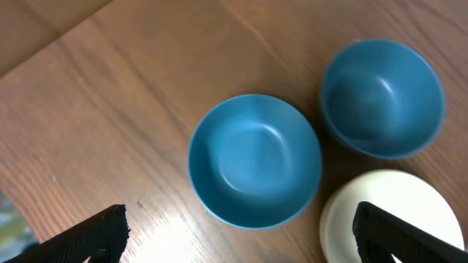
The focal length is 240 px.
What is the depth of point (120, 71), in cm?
38.2
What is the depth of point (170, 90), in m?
0.377
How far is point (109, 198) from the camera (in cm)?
34.5
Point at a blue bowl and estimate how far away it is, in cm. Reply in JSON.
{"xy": [256, 157], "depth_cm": 35.9}
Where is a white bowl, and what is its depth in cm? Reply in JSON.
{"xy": [390, 188], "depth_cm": 32.3}
